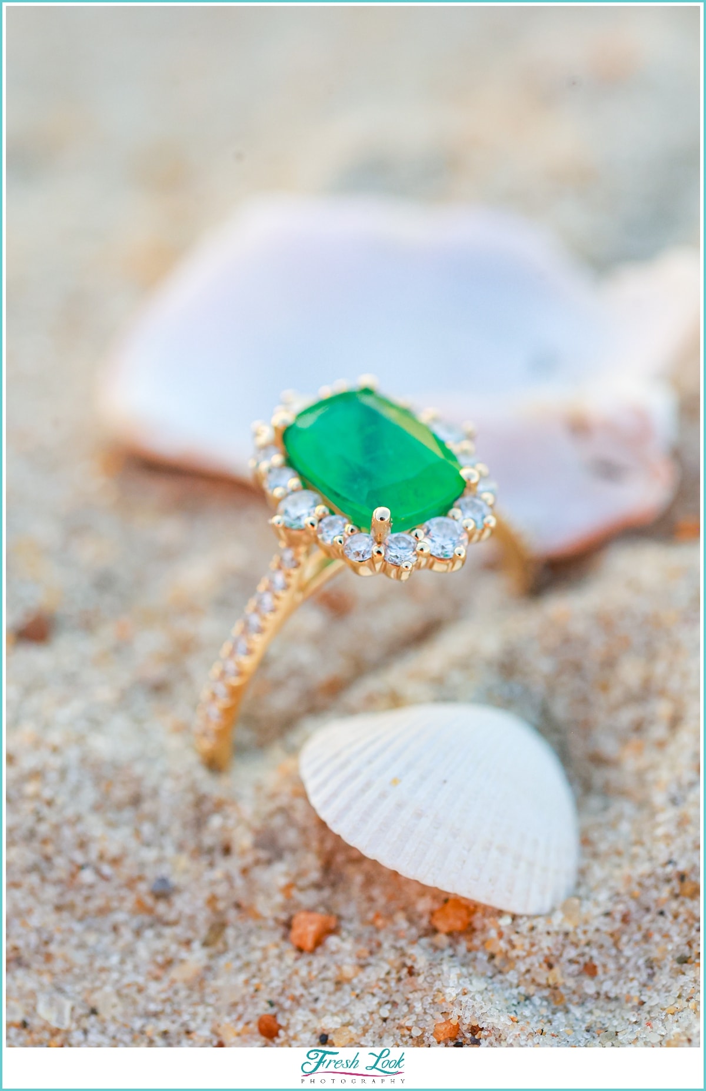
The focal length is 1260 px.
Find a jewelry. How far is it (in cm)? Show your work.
Position in the image: (346, 519)
Edges: (195, 739), (431, 411)
Size in the image = sqrt((431 - 195)^2 + (739 - 411)^2) = 404 px
Real size: about 2.1 cm
Depth = focal length * real size / size in the image = 1260 * 2.1 / 404 = 6.5 cm
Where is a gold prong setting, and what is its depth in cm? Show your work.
Position in the image: (381, 535)
Edges: (255, 476), (492, 528)
Size in the image = sqrt((492 - 255)^2 + (528 - 476)^2) = 243 px
Real size: about 1.3 cm
Depth = focal length * real size / size in the image = 1260 * 1.3 / 243 = 6.7 cm
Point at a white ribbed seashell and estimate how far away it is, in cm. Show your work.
Position in the image: (450, 802)
Edges: (307, 743), (576, 852)
Size in the image = sqrt((576 - 307)^2 + (852 - 743)^2) = 290 px
Real size: about 1.5 cm
Depth = focal length * real size / size in the image = 1260 * 1.5 / 290 = 6.5 cm
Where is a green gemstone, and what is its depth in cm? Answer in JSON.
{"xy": [373, 459], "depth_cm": 6.6}
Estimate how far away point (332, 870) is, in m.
0.068
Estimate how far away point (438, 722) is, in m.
0.067
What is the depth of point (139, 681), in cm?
7.8
